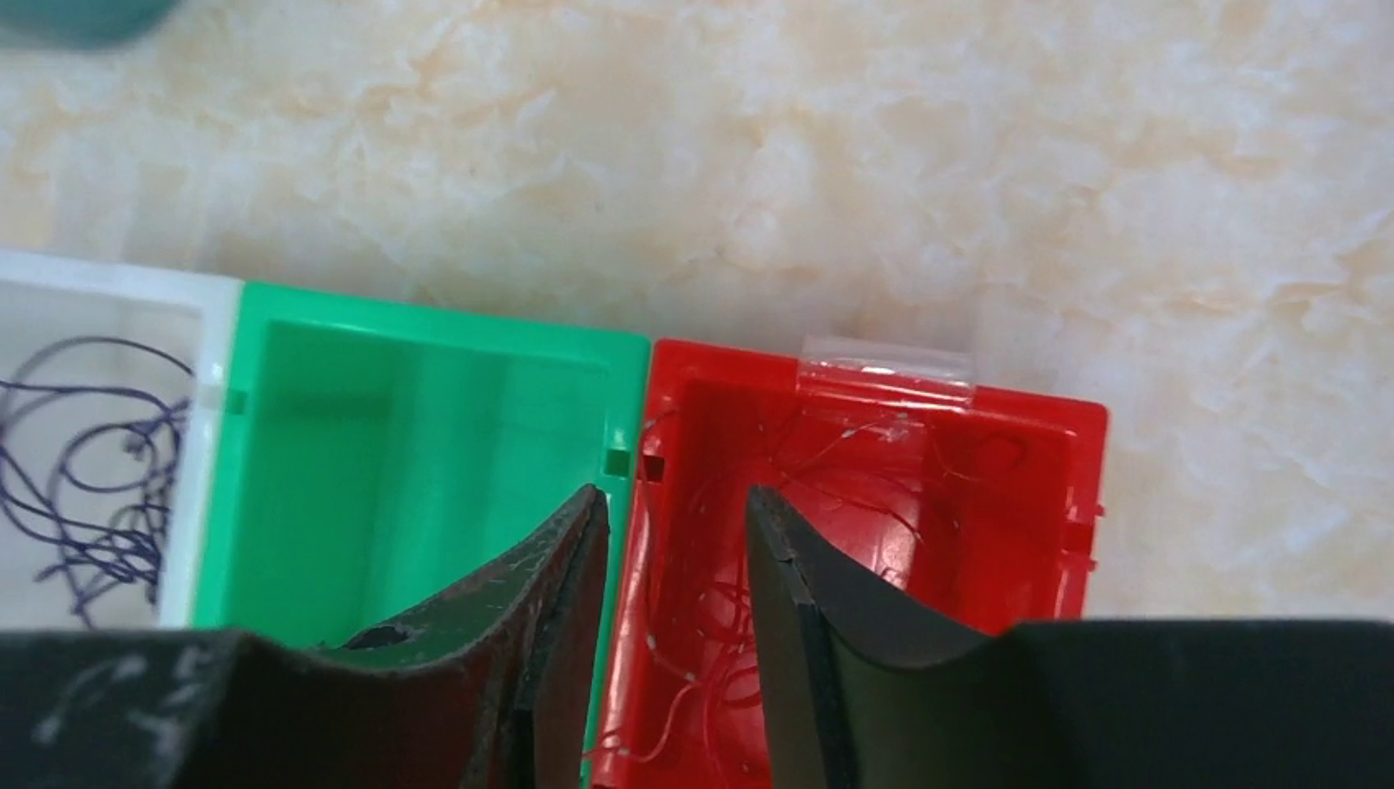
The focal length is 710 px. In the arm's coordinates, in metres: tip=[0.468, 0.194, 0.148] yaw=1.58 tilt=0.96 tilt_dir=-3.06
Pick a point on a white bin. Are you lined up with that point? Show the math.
White bin: at (89, 431)
Spot straight below the gripper: (714, 483)
Offset right in the image ≈ -0.245 m
Offset up in the image ≈ 0.018 m
Image right, in the arm's axes = (cos(yaw), sin(yaw)) = (cos(1.58), sin(1.58)) = (-0.009, 1.000)
Image up, in the arm's axes = (-sin(yaw), cos(yaw)) = (-1.000, -0.009)
Move = offset right × image right + offset up × image up = -0.245 × (-0.009, 1.000) + 0.018 × (-1.000, -0.009) = (-0.016, -0.245) m
Target = tip + move = (0.468, 0.194) + (-0.016, -0.245) = (0.452, -0.051) m
Length of the move = √((-0.016)² + (-0.245)²) = 0.246 m
Lined up (within 0.02 m)? 0.246 ≥ 0.02, so no
